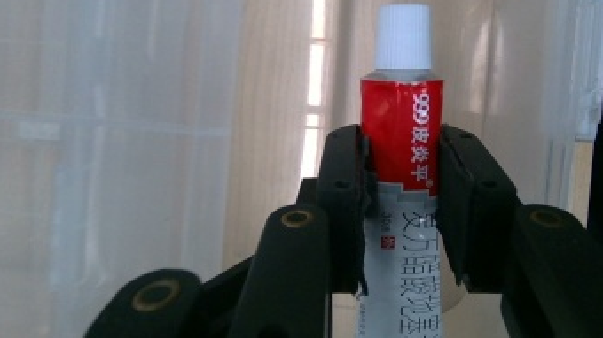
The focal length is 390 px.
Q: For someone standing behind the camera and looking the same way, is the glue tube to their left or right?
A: right
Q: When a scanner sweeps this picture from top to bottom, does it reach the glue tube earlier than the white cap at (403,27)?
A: no
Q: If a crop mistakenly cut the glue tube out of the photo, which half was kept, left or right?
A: left
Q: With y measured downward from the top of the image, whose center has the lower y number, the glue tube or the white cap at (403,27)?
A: the white cap
